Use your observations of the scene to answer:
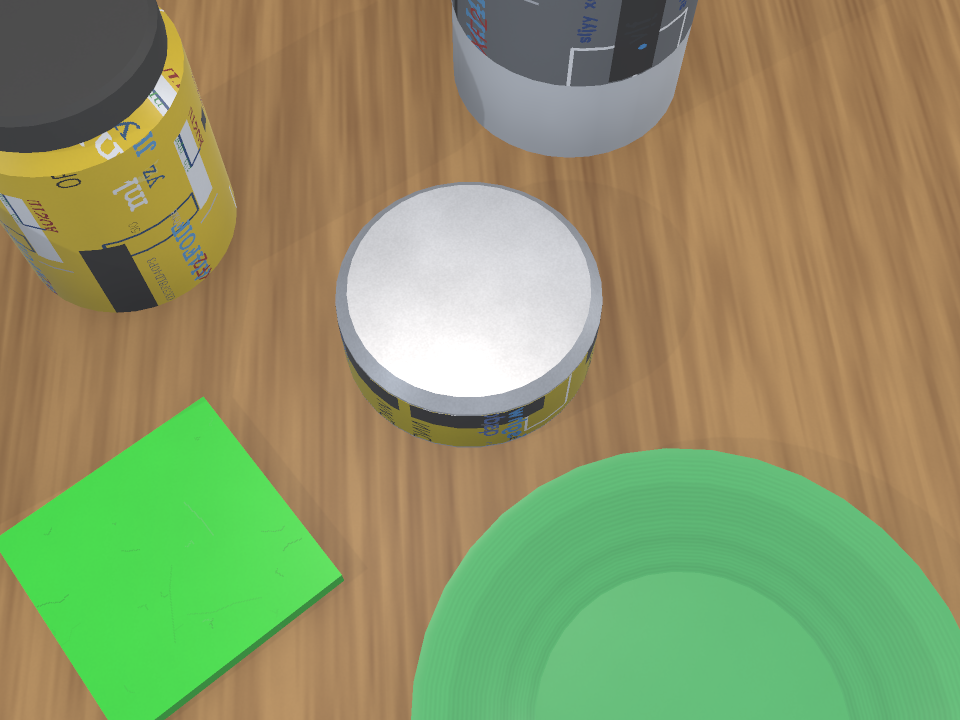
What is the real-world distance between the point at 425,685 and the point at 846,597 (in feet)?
0.418

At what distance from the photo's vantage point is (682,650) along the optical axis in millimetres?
322

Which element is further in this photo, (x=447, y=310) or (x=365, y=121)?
(x=365, y=121)

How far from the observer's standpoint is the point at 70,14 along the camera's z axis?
29.8 centimetres

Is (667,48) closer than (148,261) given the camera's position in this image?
No

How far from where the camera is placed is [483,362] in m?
0.329

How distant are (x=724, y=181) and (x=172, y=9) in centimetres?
23.0

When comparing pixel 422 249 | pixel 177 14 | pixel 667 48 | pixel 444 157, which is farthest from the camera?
pixel 177 14

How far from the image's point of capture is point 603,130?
15.49 inches

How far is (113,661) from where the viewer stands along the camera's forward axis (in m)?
0.317

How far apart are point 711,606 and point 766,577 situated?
0.063 ft

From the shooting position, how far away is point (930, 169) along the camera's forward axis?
0.404 m

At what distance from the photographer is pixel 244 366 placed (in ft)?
1.203

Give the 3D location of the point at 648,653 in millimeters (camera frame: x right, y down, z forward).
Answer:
(50, 87, 321)

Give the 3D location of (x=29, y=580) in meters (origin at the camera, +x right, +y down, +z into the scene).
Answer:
(-0.136, 0.067, 0.327)

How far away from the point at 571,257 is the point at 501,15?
83 mm

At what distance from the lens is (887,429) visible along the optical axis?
358 mm
